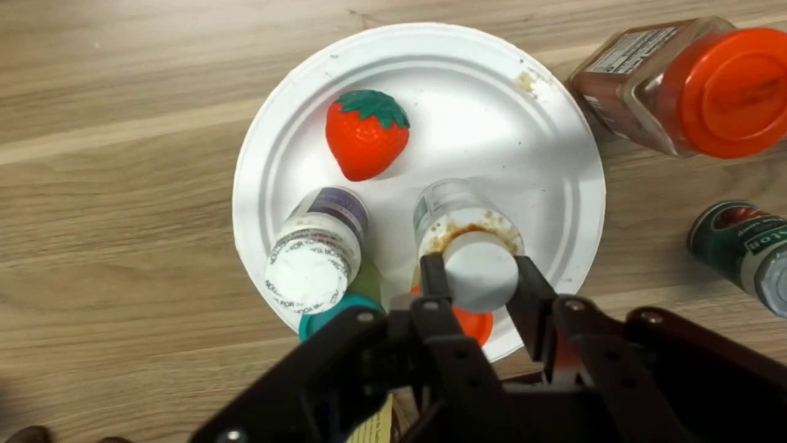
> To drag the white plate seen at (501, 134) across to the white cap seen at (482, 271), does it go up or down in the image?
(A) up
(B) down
(B)
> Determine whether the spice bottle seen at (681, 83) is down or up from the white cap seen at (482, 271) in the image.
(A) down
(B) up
(B)
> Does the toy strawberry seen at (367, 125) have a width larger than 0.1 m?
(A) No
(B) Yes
(A)
